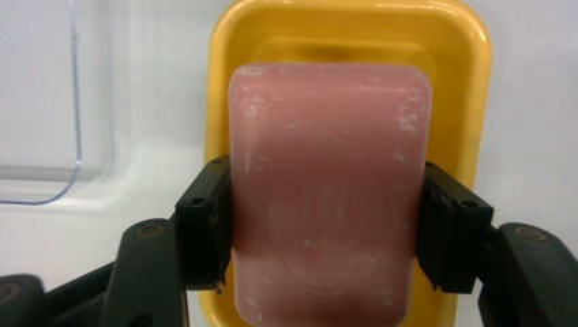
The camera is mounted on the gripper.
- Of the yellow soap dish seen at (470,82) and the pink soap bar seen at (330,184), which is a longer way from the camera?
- the yellow soap dish
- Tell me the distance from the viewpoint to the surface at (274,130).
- 0.067 m
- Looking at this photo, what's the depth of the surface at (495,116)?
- 0.129 m
